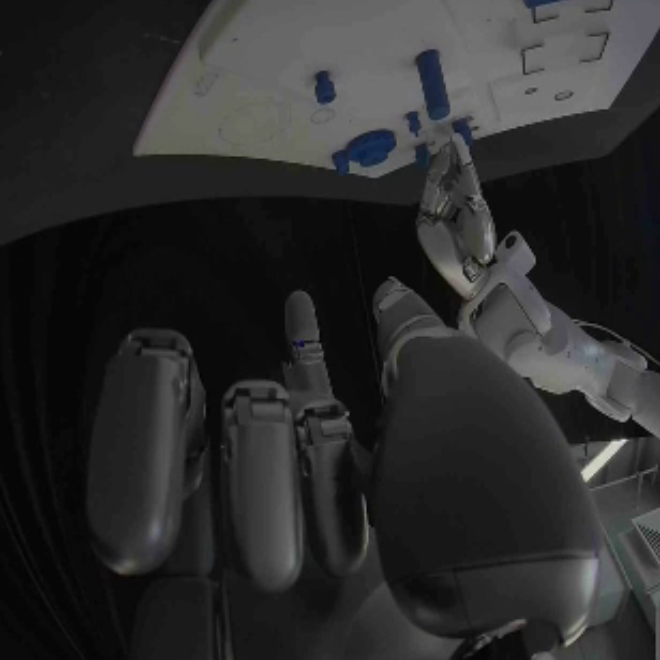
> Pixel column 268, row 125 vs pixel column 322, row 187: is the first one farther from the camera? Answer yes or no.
No.
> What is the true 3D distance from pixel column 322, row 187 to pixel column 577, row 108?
Around 39.3 cm.
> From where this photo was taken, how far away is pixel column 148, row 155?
Around 21.5 cm.
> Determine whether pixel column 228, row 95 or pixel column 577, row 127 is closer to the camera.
Pixel column 228, row 95.
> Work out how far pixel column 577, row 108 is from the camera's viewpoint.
Around 23.2 cm.
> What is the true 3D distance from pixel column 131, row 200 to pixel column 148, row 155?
Around 8.1 cm.
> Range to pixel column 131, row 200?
Around 27.0 cm.
